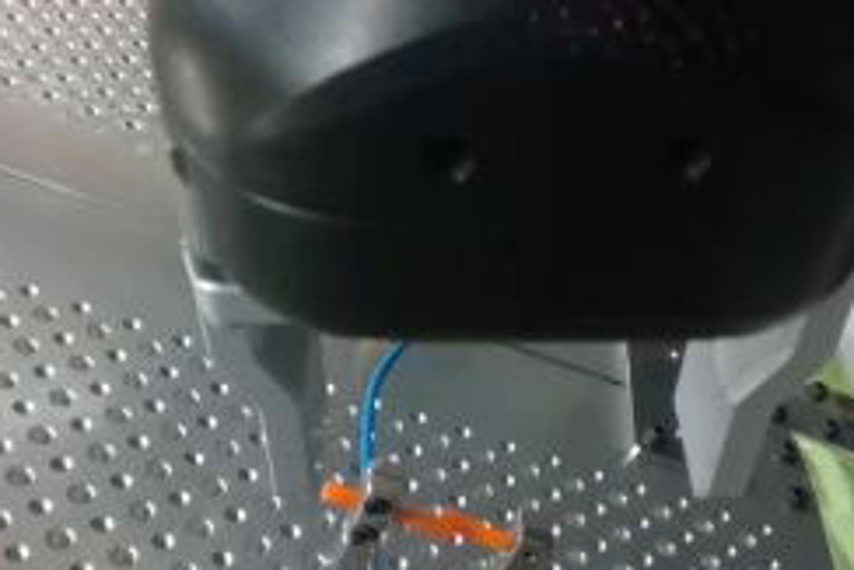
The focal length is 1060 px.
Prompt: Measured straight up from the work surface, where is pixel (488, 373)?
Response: It's 0.000 m up.

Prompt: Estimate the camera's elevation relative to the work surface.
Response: The camera is at 0.283 m.

